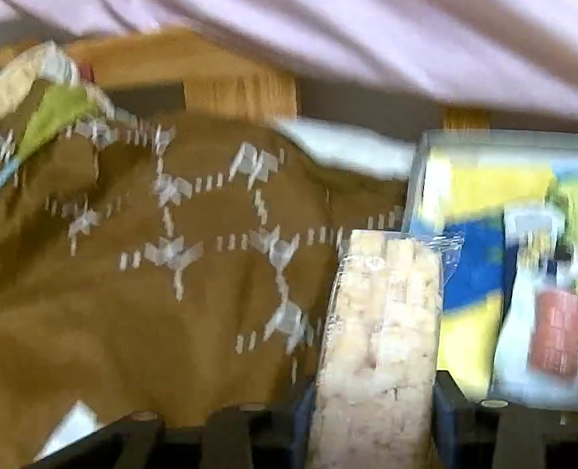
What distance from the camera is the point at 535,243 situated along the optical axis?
32.5 cm

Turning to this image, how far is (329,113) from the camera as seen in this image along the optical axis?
1.601 ft

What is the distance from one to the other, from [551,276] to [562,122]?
0.18m

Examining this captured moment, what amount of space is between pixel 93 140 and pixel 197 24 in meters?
0.17

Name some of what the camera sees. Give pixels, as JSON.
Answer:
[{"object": "long clear-wrapped puffed-rice bar", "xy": [381, 348]}]

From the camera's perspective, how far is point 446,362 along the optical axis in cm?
27.8

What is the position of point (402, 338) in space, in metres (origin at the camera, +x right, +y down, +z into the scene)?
(0.033, 0.031, 0.140)

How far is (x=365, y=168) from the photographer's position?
0.43 meters

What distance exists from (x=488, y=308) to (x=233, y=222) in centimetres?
18.9

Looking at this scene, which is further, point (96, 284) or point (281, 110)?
point (281, 110)

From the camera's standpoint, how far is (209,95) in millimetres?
484

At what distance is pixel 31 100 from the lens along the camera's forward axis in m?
0.37

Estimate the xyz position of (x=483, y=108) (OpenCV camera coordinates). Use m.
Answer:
(0.175, -0.120, 0.423)

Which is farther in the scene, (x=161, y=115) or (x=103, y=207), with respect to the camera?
(x=161, y=115)

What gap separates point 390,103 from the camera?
1.510ft

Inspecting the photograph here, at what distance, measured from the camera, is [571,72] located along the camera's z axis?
0.36 m

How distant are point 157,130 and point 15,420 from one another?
0.28m
